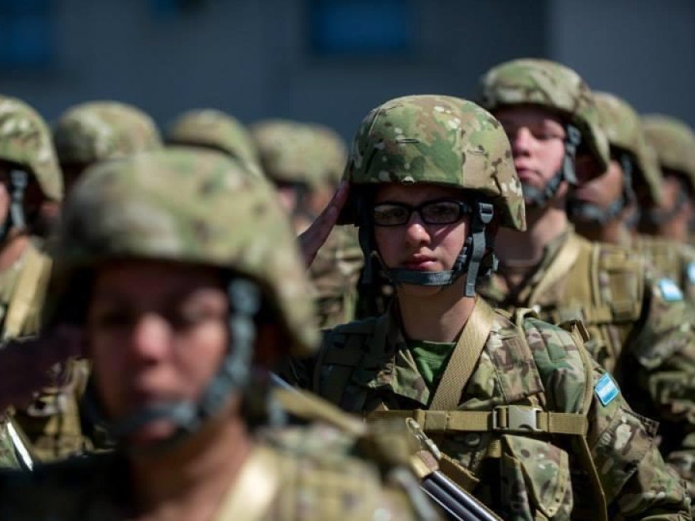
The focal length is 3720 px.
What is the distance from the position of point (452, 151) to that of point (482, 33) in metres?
26.2

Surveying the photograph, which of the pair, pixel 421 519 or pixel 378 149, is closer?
pixel 421 519

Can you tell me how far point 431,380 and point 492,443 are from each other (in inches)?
14.5

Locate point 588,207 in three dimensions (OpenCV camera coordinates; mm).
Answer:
(1159, -256, 17902)

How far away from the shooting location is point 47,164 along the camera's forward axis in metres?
17.7

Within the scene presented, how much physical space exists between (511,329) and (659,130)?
12.3 m

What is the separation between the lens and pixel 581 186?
17.0 metres

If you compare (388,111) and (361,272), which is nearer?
(388,111)

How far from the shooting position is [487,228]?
41.1 feet

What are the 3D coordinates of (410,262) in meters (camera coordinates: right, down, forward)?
(0.20, 0.00, 11.91)

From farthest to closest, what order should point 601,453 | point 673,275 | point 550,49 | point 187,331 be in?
1. point 550,49
2. point 673,275
3. point 601,453
4. point 187,331

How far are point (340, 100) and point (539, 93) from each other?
23.6 meters

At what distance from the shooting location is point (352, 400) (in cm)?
1205

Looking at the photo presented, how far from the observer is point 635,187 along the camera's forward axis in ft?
64.8

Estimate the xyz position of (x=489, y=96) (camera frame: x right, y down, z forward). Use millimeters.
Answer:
(587, -682, 15444)

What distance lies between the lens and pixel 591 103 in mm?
15878

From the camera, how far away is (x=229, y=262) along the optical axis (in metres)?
7.49

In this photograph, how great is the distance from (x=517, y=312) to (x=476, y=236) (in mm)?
354

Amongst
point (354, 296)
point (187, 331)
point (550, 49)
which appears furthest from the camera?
point (550, 49)

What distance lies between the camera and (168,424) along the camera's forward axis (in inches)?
294

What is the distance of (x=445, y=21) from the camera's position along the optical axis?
38511 millimetres

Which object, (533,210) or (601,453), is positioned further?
(533,210)

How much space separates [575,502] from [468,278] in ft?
2.64
